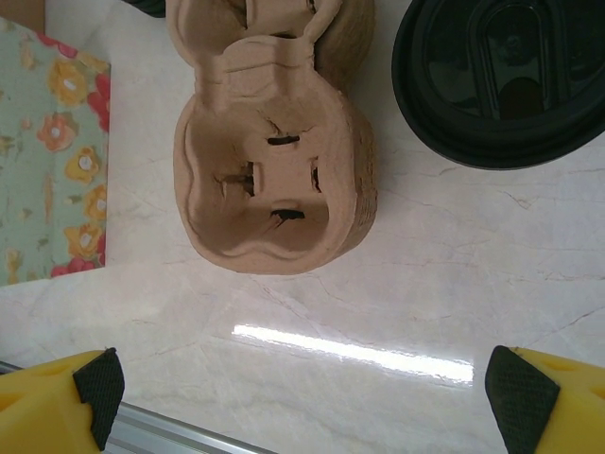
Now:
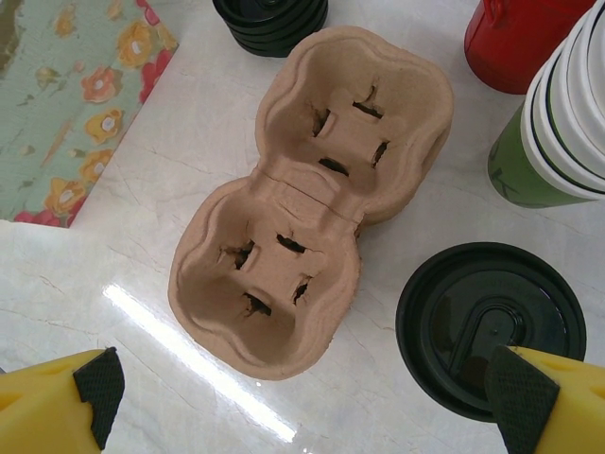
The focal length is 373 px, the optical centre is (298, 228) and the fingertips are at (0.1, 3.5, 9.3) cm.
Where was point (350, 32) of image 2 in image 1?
out of view
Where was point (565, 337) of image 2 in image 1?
out of view
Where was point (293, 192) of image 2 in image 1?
[238, 75]
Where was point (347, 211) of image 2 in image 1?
[299, 57]
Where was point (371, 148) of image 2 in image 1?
out of view
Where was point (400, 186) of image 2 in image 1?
out of view
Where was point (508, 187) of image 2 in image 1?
out of view
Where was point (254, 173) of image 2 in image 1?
[197, 86]
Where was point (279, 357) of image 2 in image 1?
[319, 238]
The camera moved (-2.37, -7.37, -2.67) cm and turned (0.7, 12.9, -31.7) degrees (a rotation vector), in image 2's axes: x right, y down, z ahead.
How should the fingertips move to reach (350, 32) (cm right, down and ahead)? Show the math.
Same point in image 1: out of view, so can't triangulate
Estimated depth ~ 22.1 cm
Right of the camera = (x - centre x) * depth / focal length = (350 - 298) * 22.1 / 373 = 3.1 cm
Down from the camera = (y - centre y) * depth / focal length = (32 - 228) * 22.1 / 373 = -11.6 cm
From the fingertips = (right, down, depth) - fingertips = (3.1, -11.6, 22.1) - (0.1, 3.5, 9.3) = (3.0, -15.1, 12.8) cm
Would the fingertips close on that exact spot? no
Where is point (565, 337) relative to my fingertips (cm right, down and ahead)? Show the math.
Same point in image 1: out of view, so can't triangulate
Estimated depth ~ 17.2 cm
Right of the camera ~ 12.5 cm
Down from the camera ~ 5.1 cm
From the fingertips = (right, down, depth) - fingertips = (12.5, 5.1, 17.2) - (0.1, 3.5, 9.3) = (12.4, 1.6, 7.9) cm
Would the fingertips close on that exact spot? no
